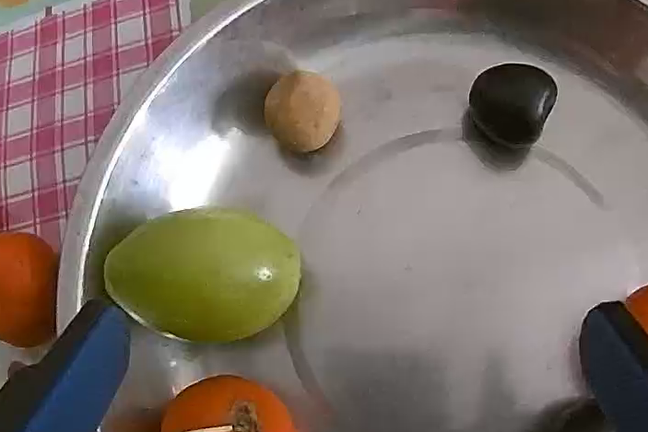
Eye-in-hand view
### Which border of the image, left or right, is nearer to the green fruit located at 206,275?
Left.

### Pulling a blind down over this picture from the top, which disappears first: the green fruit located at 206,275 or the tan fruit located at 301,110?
The tan fruit.

